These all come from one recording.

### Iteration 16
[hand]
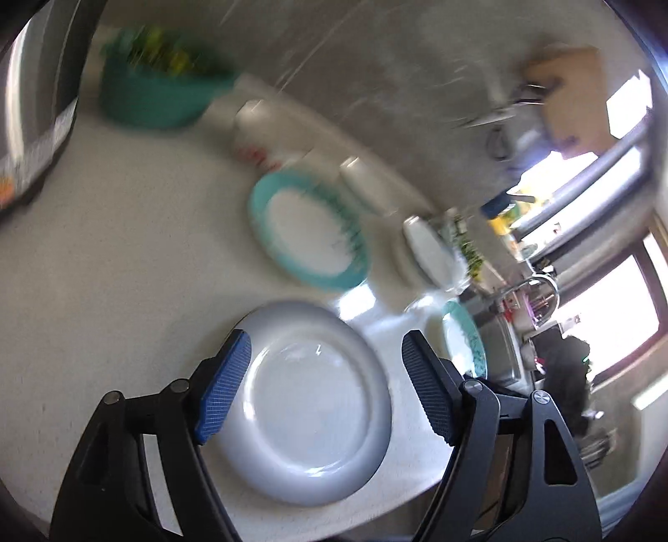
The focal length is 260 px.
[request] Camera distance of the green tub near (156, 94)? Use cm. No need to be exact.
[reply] 19 cm
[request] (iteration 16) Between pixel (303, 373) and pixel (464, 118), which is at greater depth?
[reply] pixel (464, 118)
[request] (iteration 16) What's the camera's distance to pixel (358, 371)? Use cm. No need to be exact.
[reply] 29 cm

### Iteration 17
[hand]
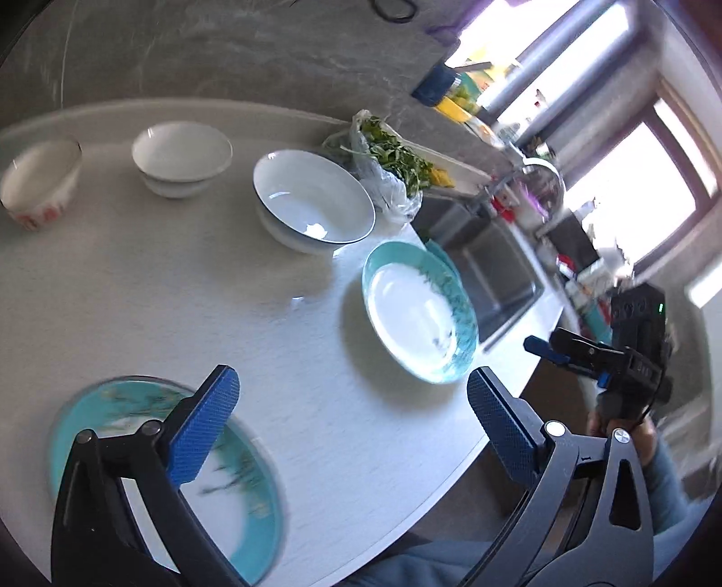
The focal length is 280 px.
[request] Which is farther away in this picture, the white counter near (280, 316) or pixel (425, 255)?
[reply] pixel (425, 255)
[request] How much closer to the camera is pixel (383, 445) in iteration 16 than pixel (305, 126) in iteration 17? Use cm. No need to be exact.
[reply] 20 cm
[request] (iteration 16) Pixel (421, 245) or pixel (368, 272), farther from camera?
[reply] pixel (421, 245)

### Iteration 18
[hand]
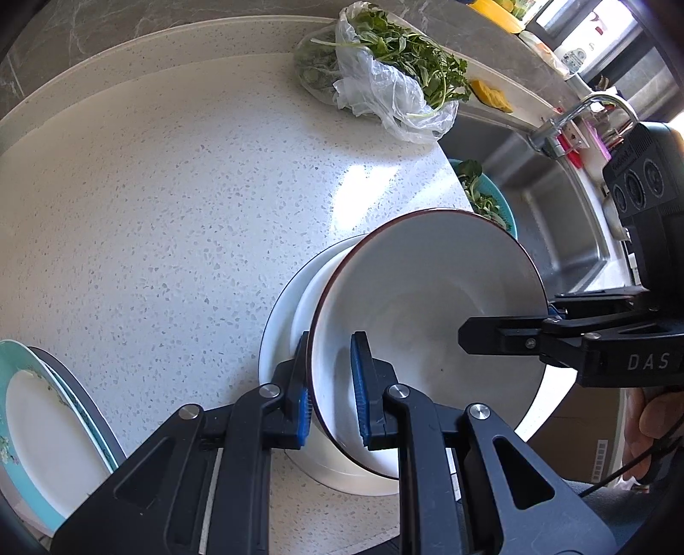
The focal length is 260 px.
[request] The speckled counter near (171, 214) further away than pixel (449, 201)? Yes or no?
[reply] no
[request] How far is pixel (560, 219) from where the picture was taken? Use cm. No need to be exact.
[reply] 78 cm
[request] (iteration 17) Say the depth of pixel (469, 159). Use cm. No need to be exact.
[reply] 86 cm
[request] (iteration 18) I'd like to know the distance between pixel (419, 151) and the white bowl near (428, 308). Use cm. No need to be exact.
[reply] 19 cm
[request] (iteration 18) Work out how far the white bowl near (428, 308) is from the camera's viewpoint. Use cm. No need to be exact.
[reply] 15 cm
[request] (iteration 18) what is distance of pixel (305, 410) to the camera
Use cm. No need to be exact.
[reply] 8 cm
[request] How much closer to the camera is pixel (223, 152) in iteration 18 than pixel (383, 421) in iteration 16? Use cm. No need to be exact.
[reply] 7 cm
